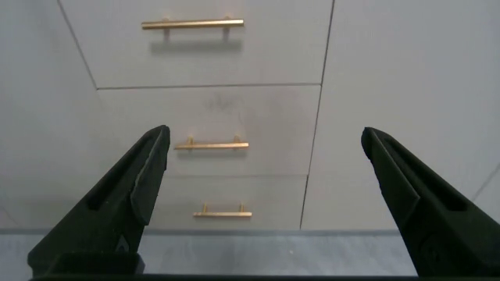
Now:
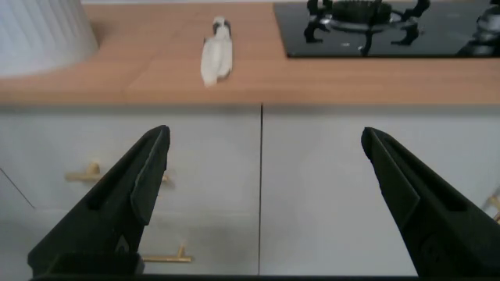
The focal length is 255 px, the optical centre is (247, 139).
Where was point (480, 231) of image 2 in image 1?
on the gripper
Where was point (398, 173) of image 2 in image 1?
on the gripper
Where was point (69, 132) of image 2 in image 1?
out of view
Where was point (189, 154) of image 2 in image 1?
[258, 17]
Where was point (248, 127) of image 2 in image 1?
out of view
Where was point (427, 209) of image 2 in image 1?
on the gripper
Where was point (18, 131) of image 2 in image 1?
out of view
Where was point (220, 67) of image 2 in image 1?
out of view
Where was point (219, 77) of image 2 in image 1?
out of view
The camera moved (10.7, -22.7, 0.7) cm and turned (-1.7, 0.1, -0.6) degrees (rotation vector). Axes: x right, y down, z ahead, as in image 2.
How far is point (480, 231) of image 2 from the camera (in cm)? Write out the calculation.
In image 1: it moves with the camera, so can't triangulate
Depth by eye ≈ 6.7 cm
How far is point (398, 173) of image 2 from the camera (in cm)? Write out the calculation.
In image 1: it moves with the camera, so can't triangulate
Depth by eye ≈ 9.2 cm
